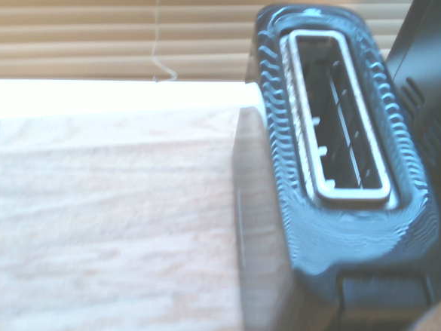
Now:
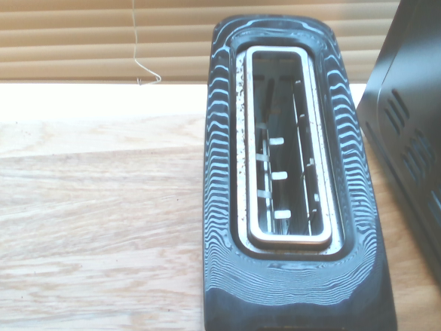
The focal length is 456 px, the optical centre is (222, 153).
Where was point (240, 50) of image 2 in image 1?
[283, 33]
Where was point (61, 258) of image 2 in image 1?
[99, 245]
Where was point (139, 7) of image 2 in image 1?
[161, 6]
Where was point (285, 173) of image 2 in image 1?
[325, 148]
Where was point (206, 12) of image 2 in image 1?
[224, 11]
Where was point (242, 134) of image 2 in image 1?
[295, 106]
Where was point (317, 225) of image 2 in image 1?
[373, 185]
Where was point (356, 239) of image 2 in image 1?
[414, 194]
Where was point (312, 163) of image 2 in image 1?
[361, 132]
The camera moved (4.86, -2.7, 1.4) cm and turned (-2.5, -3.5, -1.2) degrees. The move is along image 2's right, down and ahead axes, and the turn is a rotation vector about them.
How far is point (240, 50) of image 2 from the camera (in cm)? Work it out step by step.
In image 1: (283, 33)
Lens distortion: small
Corrected for the turn = (283, 33) rotated by (2.5, 3.5, 1.2) degrees = (315, 12)
Parallax in x = 315 - 240 = 75 px
Pixels from centre = 315 - 222 = 93 px
Depth = (focal length * move right - pixels from centre * move ahead) / parallax = (456 * 4.86 - 93 * 1.4) / 75 = (2216.16 - 130.2) / 75 = 2085.96 / 75 = 27.8 cm
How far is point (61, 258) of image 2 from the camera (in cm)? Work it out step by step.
In image 1: (99, 245)
Lens distortion: small
Corrected for the turn = (99, 245) rotated by (2.5, 3.5, 1.2) degrees = (128, 221)
Parallax in x = 128 - 61 = 67 px
Pixels from centre = 128 - 222 = -94 px
Depth = (focal length * move right - pixels from centre * move ahead) / parallax = (456 * 4.86 - (-94) * 1.4) / 67 = (2216.16 - (-131.6)) / 67 = 2347.76 / 67 = 35.0 cm
